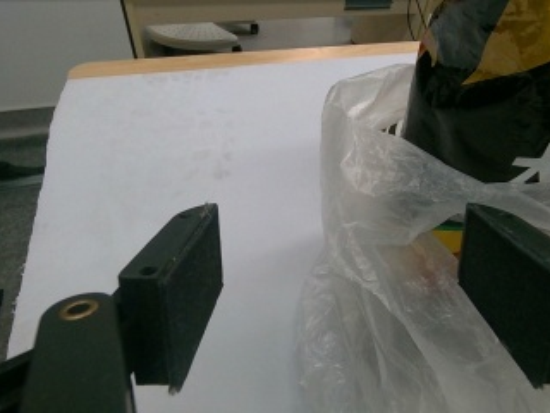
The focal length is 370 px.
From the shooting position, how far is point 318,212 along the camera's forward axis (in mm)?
259

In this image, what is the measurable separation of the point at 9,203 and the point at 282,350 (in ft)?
3.984

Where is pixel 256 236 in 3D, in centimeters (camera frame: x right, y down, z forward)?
(-1.1, 1.9, 24.1)

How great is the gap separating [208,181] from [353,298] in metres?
0.140

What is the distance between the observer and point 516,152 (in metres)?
0.112

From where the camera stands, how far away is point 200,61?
18.40 inches

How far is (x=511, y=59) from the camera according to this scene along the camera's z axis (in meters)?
0.104

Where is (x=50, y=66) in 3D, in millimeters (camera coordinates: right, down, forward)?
(-727, -456, 1264)

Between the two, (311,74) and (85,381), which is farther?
(311,74)

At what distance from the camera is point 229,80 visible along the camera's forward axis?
1.304 feet

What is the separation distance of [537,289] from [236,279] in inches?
6.58

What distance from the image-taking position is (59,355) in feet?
0.179

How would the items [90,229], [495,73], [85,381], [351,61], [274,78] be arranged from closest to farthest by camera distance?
[85,381] < [495,73] < [90,229] < [274,78] < [351,61]

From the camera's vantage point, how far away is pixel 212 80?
39.6 cm

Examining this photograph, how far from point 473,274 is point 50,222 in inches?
9.73

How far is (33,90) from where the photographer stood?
4.262 ft

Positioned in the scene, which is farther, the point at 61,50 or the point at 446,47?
the point at 61,50

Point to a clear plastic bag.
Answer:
(385,284)
